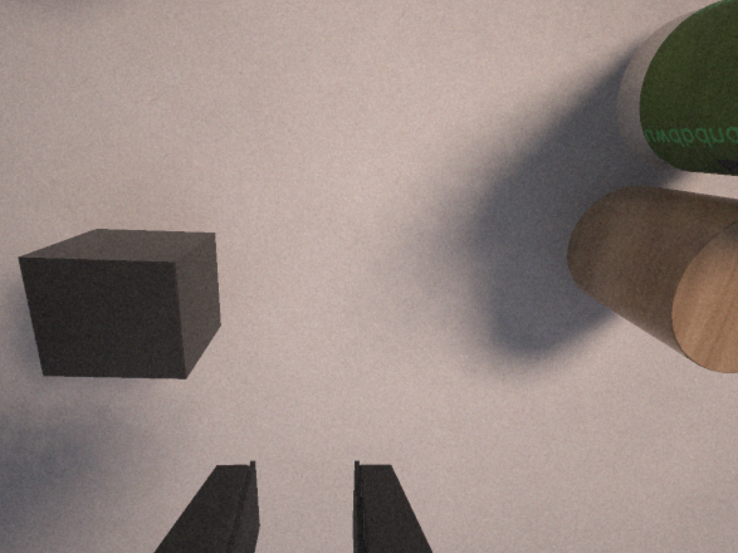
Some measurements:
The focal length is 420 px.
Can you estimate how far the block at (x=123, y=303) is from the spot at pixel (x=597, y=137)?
around 21.0 cm

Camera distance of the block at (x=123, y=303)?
around 15.1 cm

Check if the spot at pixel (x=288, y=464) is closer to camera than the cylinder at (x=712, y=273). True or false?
false

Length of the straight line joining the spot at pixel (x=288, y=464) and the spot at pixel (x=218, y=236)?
around 13.6 cm

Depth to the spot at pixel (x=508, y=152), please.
around 19.5 cm

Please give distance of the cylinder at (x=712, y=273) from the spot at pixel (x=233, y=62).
around 19.4 cm

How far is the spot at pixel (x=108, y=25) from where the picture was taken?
around 16.8 cm

